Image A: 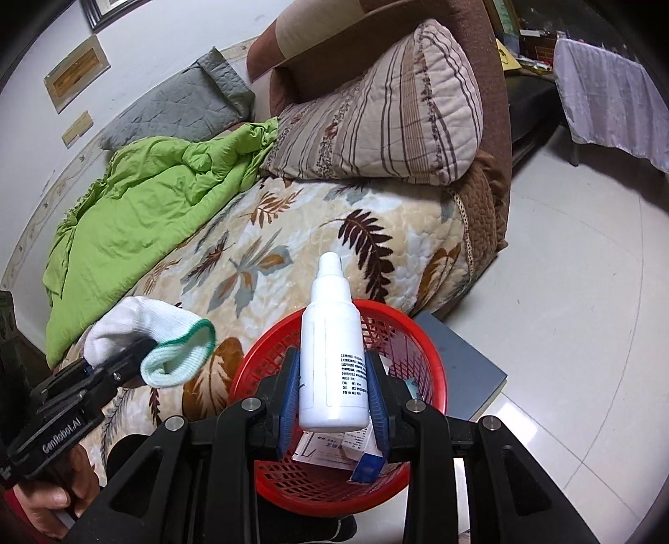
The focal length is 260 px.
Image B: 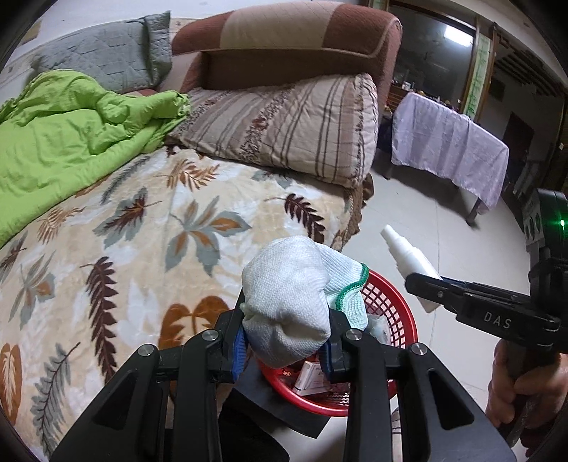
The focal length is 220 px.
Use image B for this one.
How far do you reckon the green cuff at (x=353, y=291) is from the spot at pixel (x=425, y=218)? Somewhere around 1.495 m.
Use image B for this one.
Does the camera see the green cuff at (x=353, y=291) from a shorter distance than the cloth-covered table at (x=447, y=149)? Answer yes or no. Yes
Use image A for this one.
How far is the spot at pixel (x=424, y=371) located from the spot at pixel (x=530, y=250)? 0.798 m or so.
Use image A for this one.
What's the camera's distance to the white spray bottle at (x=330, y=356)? About 0.105 m from the camera.
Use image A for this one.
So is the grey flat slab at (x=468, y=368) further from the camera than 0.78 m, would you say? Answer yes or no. No
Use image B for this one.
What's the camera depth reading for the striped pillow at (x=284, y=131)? Roughly 0.463 m from the viewpoint.
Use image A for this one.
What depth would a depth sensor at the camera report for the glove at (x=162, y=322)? That's 0.138 m.
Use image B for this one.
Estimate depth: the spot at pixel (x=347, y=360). 0.068 m.
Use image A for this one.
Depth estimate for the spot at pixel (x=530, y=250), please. The depth is 0.679 m.
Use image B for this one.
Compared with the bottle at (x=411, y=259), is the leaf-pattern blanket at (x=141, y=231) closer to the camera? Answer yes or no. No
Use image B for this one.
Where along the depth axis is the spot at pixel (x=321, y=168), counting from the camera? Close to 0.431 m.
